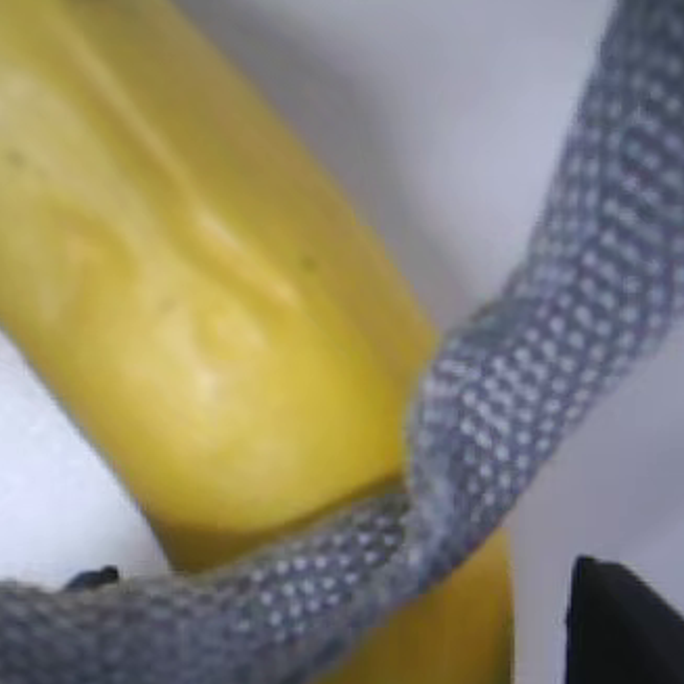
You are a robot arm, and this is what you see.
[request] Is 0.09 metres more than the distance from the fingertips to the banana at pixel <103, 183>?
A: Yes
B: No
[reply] A
